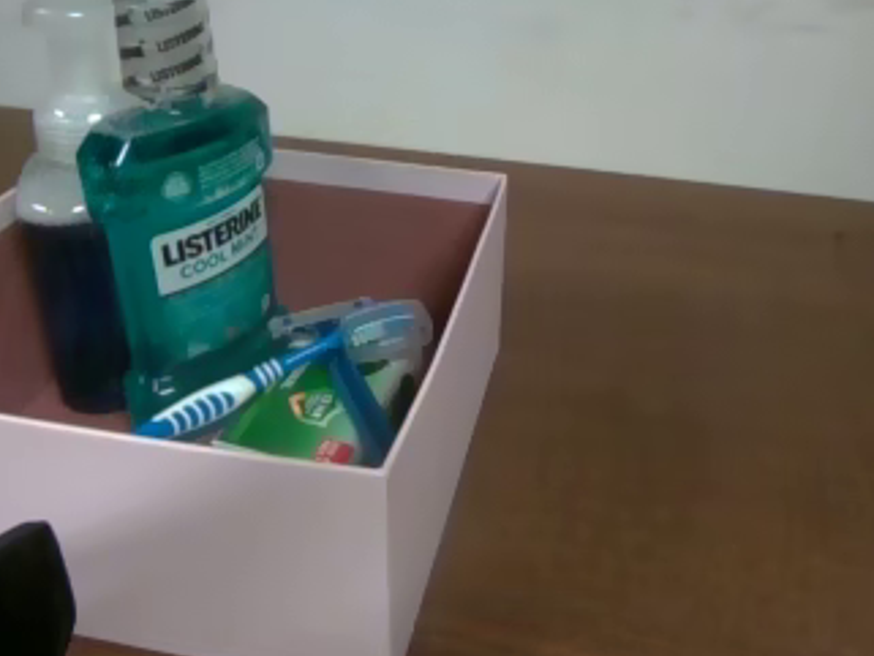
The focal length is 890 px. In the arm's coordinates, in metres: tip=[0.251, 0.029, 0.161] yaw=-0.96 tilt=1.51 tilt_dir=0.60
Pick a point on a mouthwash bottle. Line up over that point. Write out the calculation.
Mouthwash bottle: pixel (170, 156)
Going straight down, the gripper lands: below the image
Offset right in the image: about -0.111 m
Offset up in the image: about 0.221 m
Image right, in the arm's axes = (cos(yaw), sin(yaw)) = (cos(-0.96), sin(-0.96)) = (0.574, -0.819)
Image up, in the arm's axes = (-sin(yaw), cos(yaw)) = (0.819, 0.574)
Move = offset right * image right + offset up * image up = -0.111 * (0.574, -0.819) + 0.221 * (0.819, 0.574) = (0.117, 0.218) m
Target = tip + move = (0.251, 0.029) + (0.117, 0.218) = (0.368, 0.247) m
Length of the move = sqrt(0.117^2 + 0.218^2) = 0.247 m
Lined up to begin with (within 0.02 m)? 0.247 >= 0.02, so no
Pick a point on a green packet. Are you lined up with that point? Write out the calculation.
Green packet: pixel (292, 425)
Going straight down, the gripper lands: below the image
Offset right in the image: about -0.070 m
Offset up in the image: about 0.199 m
Image right, in the arm's axes = (cos(yaw), sin(yaw)) = (cos(-0.96), sin(-0.96)) = (0.574, -0.819)
Image up, in the arm's axes = (-sin(yaw), cos(yaw)) = (0.819, 0.574)
Move = offset right * image right + offset up * image up = -0.070 * (0.574, -0.819) + 0.199 * (0.819, 0.574) = (0.123, 0.172) m
Target = tip + move = (0.251, 0.029) + (0.123, 0.172) = (0.374, 0.201) m
Length of the move = sqrt(0.123^2 + 0.172^2) = 0.211 m
Lined up (within 0.02 m)? 0.211 >= 0.02, so no
